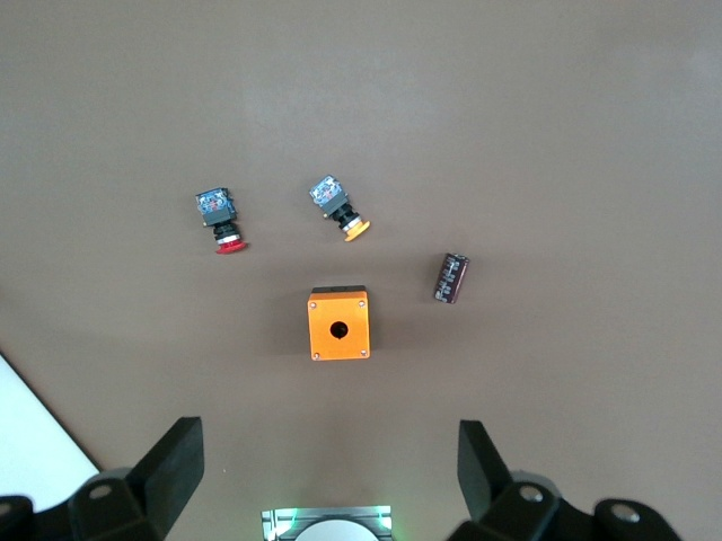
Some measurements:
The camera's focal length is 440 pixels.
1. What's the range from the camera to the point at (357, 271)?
Approximately 22.7 inches.
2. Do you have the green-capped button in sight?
No.
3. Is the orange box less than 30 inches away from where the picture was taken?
Yes.
